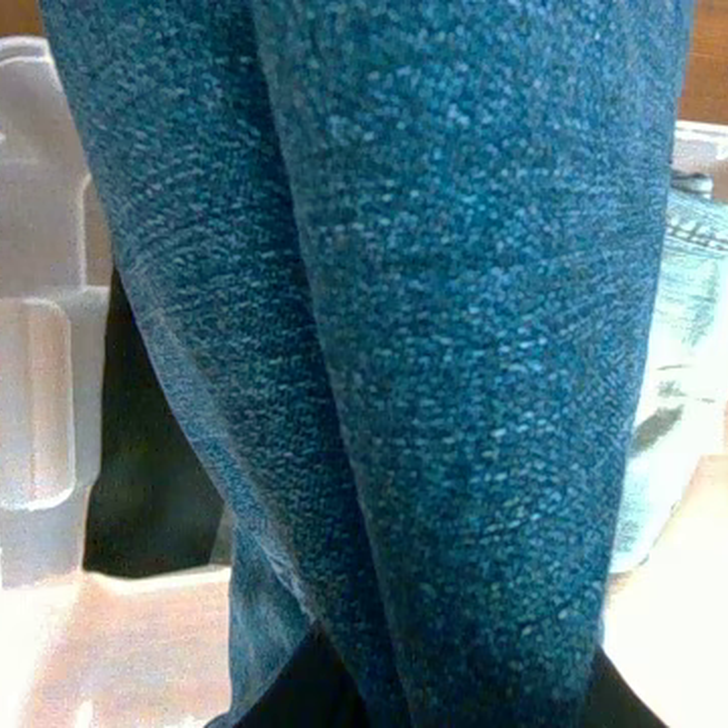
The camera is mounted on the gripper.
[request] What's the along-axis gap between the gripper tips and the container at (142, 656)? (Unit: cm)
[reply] 18.6 cm
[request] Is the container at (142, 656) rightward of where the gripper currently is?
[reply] No
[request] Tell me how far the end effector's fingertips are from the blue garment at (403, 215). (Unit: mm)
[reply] 60 mm
